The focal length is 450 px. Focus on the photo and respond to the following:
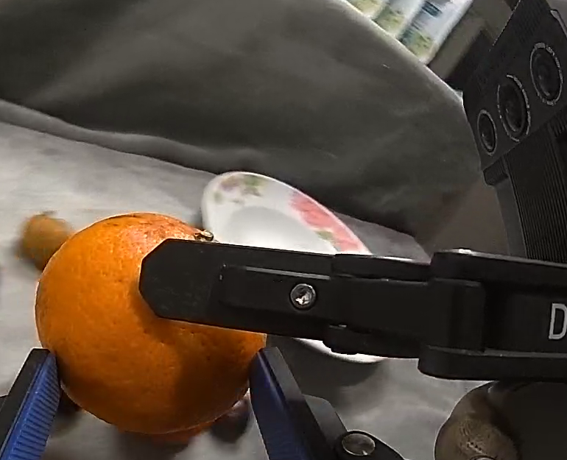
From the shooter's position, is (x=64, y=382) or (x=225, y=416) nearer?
(x=64, y=382)

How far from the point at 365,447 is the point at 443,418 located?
0.31m

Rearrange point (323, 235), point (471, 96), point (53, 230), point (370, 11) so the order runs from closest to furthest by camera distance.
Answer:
point (471, 96), point (53, 230), point (323, 235), point (370, 11)

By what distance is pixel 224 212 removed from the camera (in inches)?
12.72

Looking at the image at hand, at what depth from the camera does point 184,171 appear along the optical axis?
0.37m

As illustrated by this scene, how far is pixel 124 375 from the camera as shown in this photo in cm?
10.1

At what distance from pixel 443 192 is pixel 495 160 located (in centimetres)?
44.6

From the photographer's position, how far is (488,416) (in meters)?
0.12

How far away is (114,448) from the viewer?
0.544 feet

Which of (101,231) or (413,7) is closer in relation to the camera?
(101,231)

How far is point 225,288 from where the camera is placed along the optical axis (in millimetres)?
95

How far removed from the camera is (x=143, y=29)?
0.29m

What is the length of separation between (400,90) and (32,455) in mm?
446

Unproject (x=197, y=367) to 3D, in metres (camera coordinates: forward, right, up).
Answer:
(0.106, -0.020, -0.034)

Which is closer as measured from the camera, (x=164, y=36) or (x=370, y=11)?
(x=164, y=36)

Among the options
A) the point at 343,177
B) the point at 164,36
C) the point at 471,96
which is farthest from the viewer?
the point at 343,177

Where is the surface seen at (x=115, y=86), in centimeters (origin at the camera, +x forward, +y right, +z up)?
(31.4, -12.3, 11.1)

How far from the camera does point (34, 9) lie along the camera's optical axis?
0.779 ft

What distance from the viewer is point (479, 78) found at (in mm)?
167

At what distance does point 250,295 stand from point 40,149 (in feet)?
0.83

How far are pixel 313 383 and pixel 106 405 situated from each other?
7.56 inches

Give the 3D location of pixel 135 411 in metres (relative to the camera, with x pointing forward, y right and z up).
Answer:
(0.105, -0.036, -0.047)

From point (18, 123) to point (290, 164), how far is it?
0.857ft
